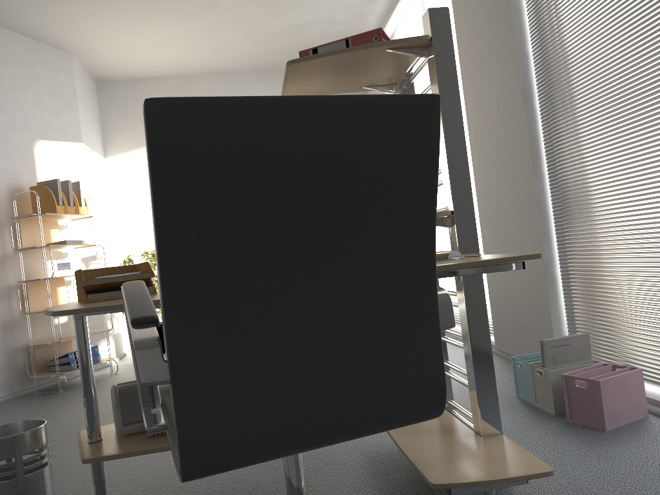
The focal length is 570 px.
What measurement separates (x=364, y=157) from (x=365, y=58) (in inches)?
46.6

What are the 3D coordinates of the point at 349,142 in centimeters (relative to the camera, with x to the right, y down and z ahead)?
(3, -17, 92)

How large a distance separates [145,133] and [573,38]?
2.46 metres

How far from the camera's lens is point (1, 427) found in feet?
6.18

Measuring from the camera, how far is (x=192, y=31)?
5.26 metres

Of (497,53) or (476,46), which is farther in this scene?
(476,46)

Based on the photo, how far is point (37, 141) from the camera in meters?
4.94

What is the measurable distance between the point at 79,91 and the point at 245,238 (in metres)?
5.41

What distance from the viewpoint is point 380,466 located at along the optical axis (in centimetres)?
209

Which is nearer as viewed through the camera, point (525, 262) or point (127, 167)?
point (525, 262)

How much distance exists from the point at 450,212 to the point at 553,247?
143 cm

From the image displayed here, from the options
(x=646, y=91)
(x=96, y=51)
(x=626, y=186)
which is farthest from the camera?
(x=96, y=51)

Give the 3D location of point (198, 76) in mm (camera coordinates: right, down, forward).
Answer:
(-1476, -1917, 6402)

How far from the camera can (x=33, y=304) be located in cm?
461

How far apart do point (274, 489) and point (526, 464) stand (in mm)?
877

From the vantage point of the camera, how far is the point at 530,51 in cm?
308

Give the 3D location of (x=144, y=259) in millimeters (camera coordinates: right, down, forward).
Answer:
(-2032, 131, 6268)

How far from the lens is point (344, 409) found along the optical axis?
3.22 ft

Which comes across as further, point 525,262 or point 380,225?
point 525,262

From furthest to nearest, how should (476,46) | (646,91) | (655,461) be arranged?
(476,46)
(646,91)
(655,461)

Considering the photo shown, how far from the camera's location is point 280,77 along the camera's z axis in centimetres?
652

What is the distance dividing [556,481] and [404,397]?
1.07 meters

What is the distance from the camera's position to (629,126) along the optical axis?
2.37 meters
